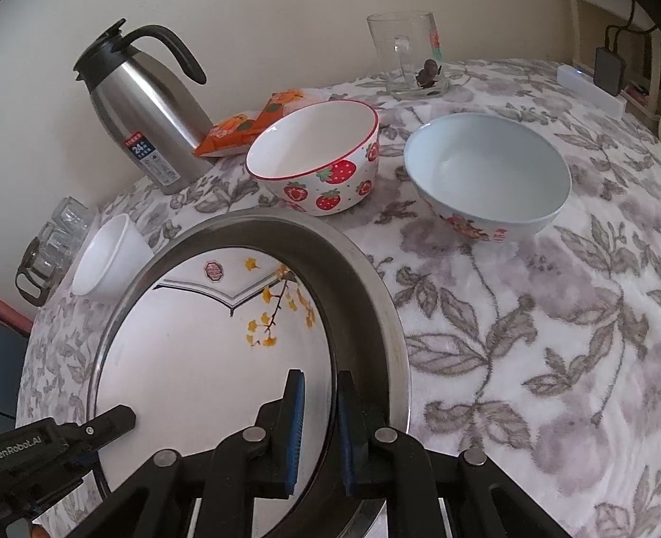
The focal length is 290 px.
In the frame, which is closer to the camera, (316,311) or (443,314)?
(316,311)

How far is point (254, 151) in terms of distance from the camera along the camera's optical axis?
9.48 inches

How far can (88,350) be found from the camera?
0.911ft

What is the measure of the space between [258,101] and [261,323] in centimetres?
44.7

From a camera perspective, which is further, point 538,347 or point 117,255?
point 117,255

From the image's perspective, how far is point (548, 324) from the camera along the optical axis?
0.143m

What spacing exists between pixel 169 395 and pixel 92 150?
60.3 centimetres

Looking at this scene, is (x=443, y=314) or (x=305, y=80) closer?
(x=443, y=314)

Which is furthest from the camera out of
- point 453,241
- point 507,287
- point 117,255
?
point 117,255

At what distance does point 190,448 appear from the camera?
144 mm

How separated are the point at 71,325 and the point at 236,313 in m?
0.400

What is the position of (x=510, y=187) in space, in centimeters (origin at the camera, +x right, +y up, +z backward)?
(13.4, 6.4, -18.2)

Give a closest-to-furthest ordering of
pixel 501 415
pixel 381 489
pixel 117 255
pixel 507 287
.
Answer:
pixel 381 489
pixel 501 415
pixel 507 287
pixel 117 255

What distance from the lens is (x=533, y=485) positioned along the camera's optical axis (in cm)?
9.6

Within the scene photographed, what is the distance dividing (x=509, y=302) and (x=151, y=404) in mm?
252

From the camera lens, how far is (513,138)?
17.6cm

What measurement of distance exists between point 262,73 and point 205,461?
1.737ft

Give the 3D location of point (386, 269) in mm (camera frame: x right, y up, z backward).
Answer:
(39, 0, -203)

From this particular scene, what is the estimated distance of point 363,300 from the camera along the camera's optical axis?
0.125 metres

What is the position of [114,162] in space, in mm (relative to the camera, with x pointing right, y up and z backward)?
(-462, 249, -479)

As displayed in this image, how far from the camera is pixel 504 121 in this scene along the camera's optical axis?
17.7 centimetres

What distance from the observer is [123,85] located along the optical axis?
9.74 inches

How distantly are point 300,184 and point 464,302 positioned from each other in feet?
0.445
